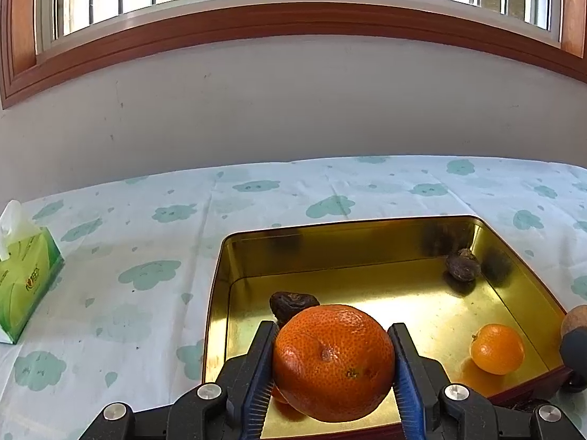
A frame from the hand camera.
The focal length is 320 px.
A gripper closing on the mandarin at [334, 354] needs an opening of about 40 millimetres.
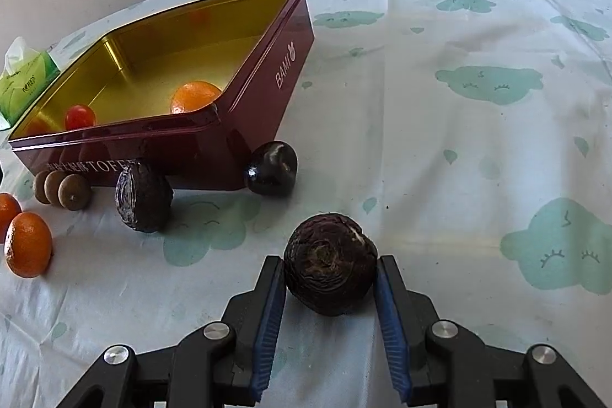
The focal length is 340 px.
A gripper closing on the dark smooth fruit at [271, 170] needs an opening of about 24 millimetres.
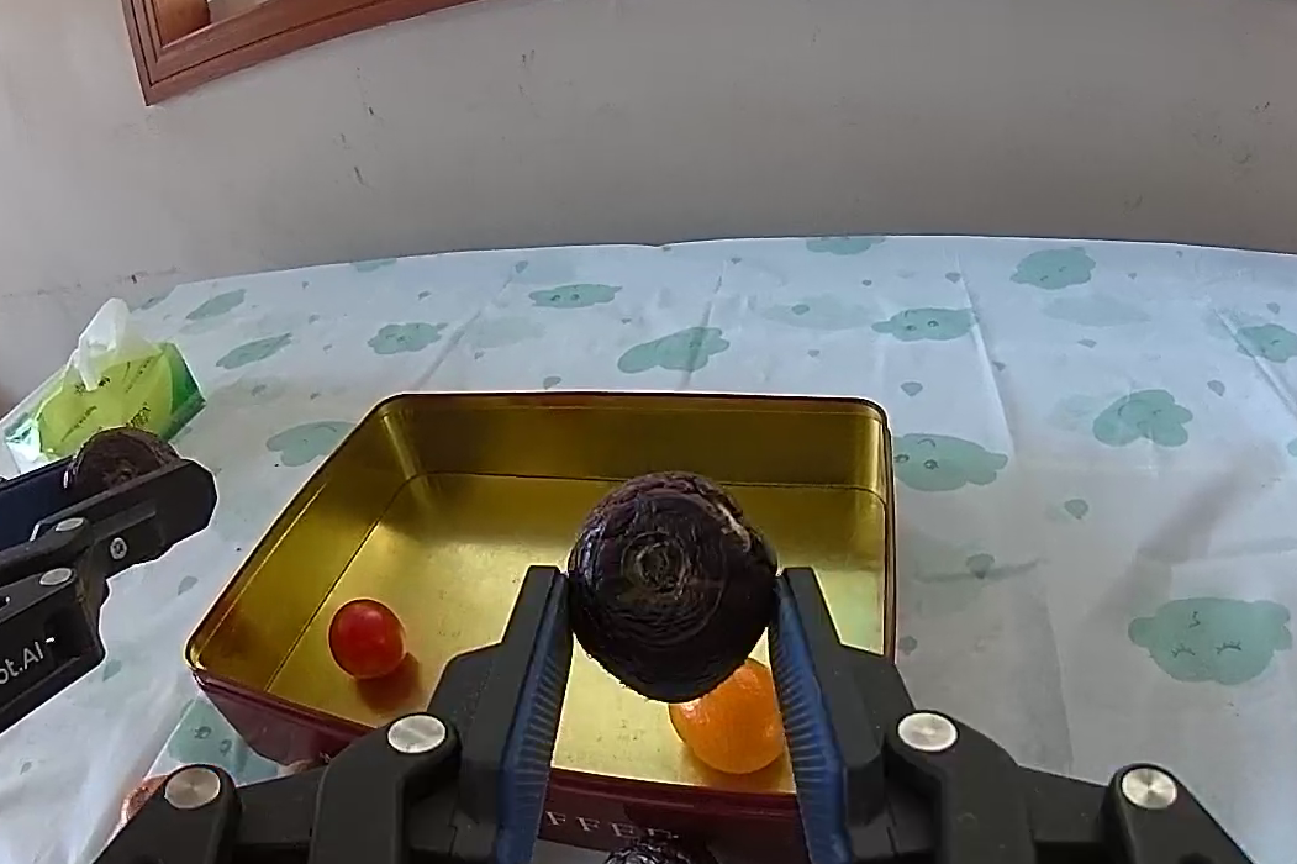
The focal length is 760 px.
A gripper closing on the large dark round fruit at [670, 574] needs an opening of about 33 millimetres.
